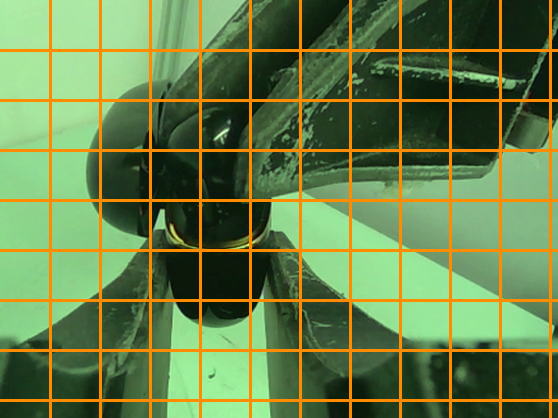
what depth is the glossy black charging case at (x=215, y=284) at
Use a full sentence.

The photo places the glossy black charging case at (x=215, y=284) at a depth of 117 mm.

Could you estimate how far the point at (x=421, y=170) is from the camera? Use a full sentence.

The distance between the lens and the point at (x=421, y=170) is 130 mm.

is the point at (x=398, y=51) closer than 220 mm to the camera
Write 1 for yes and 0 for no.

1

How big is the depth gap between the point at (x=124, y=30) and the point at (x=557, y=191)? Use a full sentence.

Behind the point at (x=557, y=191), at a greater camera distance, sits the point at (x=124, y=30), by 132 mm.

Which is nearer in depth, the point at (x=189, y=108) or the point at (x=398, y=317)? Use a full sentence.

Out of the point at (x=189, y=108) and the point at (x=398, y=317), closest to the camera is the point at (x=189, y=108).

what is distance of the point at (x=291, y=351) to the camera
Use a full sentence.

The depth of the point at (x=291, y=351) is 83 mm.

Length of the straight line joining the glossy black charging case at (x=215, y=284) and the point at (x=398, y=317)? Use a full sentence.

The Euclidean distance from the glossy black charging case at (x=215, y=284) to the point at (x=398, y=317) measures 556 mm.

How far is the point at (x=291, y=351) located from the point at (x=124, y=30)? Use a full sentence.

From the point at (x=291, y=351) to the point at (x=124, y=30) it is 837 mm.

